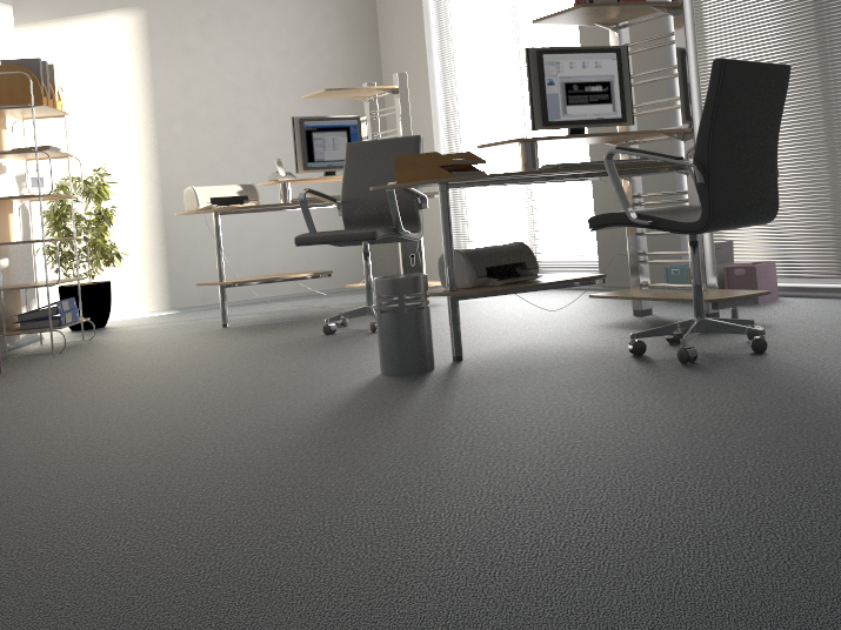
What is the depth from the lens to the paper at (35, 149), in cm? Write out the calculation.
Edges: (9, 149), (62, 156)
Physical size across the view ≈ 31.5 cm
Size in the image = √((62 - 9)² + (156 - 149)²) = 53 px
Focal length ≈ 1040 px
Distance = focal length × physical size / size in the image = 1040 × 31.5 / 53 = 618.1 cm
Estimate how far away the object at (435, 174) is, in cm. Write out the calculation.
Edges: (396, 183), (484, 172)
Physical size across the view ≈ 37.1 cm
Size in the image = √((484 - 396)² + (183 - 172)²) = 89 px
Distance = focal length × physical size / size in the image = 1040 × 37.1 / 89 = 433.5 cm
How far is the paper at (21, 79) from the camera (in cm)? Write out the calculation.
Edges: (0, 79), (48, 79)
Physical size across the view ≈ 30.9 cm
Size in the image = 48 - 0 = 48 px
Distance = focal length × physical size / size in the image = 1040 × 30.9 / 48 = 669.5 cm
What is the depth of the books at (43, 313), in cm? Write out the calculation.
Edges: (18, 323), (77, 305)
Physical size across the view ≈ 35.4 cm
Size in the image = √((77 - 18)² + (323 - 305)²) = 62 px
Distance = focal length × physical size / size in the image = 1040 × 35.4 / 62 = 593.8 cm
